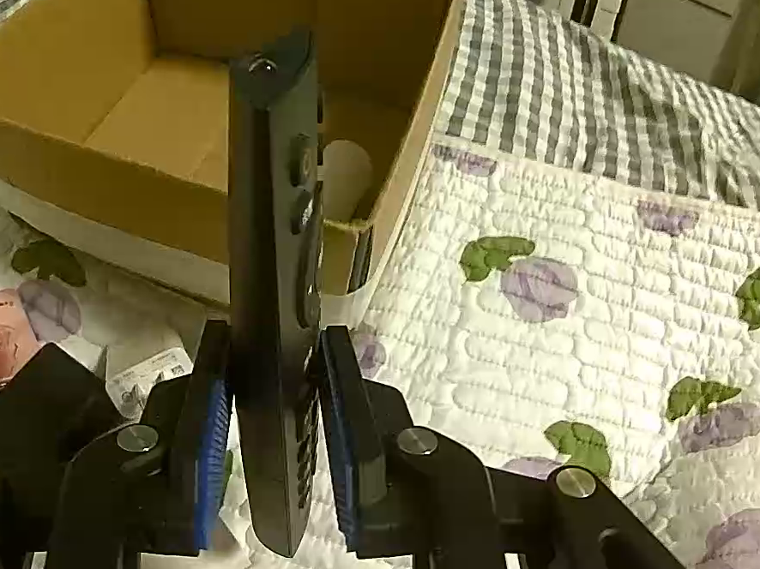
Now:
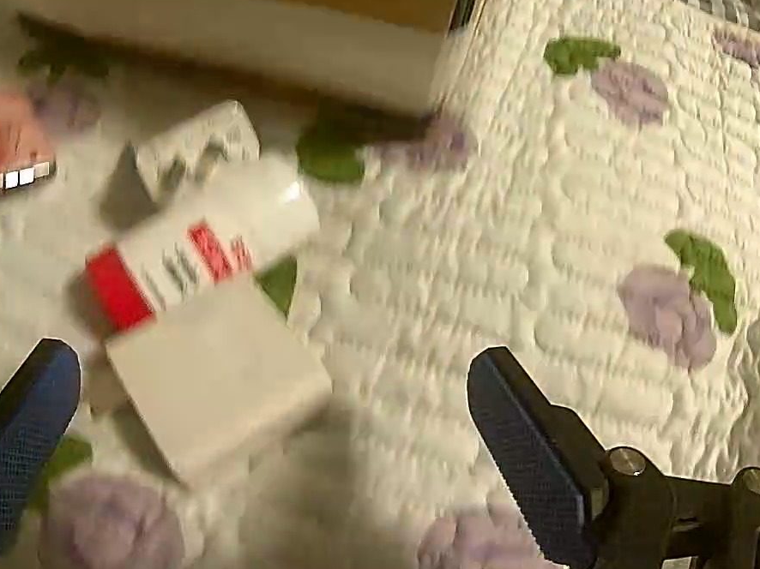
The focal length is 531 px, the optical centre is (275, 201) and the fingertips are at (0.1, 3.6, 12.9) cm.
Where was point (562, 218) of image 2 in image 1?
[447, 423]
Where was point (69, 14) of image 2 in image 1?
[51, 230]
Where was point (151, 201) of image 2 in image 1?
[119, 415]
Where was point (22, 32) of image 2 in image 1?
[14, 225]
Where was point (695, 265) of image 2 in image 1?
[572, 451]
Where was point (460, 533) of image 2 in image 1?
out of view
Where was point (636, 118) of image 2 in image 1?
[540, 314]
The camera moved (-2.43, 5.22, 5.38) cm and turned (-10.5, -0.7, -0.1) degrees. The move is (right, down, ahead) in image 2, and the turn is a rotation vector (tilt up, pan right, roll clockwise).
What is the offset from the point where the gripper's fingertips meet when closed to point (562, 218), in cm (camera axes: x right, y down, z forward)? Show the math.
Same point in image 1: (447, 423)
Lens distortion: too large to triangulate
Depth by eye ~ 17.5 cm
Right of the camera ~ 10.5 cm
Down from the camera ~ 0.6 cm
Offset = (right, down, depth) - fingertips = (10.5, 0.6, 17.5) - (0.1, 3.6, 12.9) = (10.4, -3.0, 4.6) cm
Is that point where the fingertips would close? no
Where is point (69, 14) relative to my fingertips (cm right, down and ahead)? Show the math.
Same point in image 1: (51, 230)
Lens distortion: too large to triangulate
Depth by eye ~ 20.8 cm
Right of the camera ~ -8.9 cm
Down from the camera ~ -8.1 cm
Offset = (right, down, depth) - fingertips = (-8.9, -8.1, 20.8) - (0.1, 3.6, 12.9) = (-9.0, -11.7, 7.9) cm
Is that point where the fingertips would close? no
